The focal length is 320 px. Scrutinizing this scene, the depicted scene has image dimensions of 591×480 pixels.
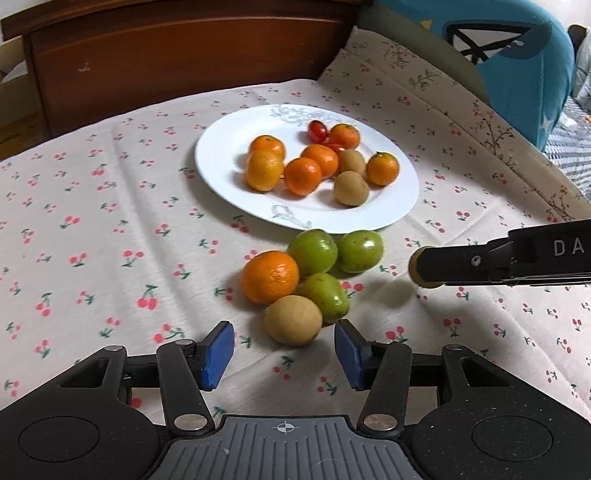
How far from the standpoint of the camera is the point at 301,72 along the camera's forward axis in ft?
1.439

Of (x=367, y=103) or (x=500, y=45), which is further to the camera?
(x=367, y=103)

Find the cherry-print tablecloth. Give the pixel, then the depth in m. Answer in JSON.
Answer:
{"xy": [69, 254], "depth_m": 0.191}

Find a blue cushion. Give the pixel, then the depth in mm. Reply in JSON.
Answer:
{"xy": [484, 33], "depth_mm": 262}

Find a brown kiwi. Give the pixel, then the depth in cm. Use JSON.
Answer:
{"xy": [293, 320], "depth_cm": 16.0}

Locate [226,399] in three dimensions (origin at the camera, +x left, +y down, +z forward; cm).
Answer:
(3.5, 8.0, 14.7)

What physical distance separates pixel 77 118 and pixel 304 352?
381mm

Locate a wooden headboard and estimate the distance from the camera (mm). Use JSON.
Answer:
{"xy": [182, 46], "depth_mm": 328}

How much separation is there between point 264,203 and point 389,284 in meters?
0.105

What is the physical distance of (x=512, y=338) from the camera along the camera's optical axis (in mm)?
188

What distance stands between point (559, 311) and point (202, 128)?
392 mm

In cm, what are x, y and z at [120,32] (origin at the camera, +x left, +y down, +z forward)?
(19.7, -23.9, 27.3)

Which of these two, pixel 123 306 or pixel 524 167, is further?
pixel 524 167

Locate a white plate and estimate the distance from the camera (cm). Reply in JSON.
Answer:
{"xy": [225, 145], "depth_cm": 28.4}

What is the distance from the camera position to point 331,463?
0.048m

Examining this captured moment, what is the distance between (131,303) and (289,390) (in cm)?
10.6

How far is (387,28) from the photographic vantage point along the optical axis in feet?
1.236

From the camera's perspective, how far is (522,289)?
22.3 centimetres

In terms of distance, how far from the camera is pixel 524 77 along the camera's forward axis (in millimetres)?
244

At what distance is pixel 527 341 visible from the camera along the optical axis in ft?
0.610

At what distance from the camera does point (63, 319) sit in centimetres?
15.8

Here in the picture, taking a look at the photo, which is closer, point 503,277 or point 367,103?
point 503,277
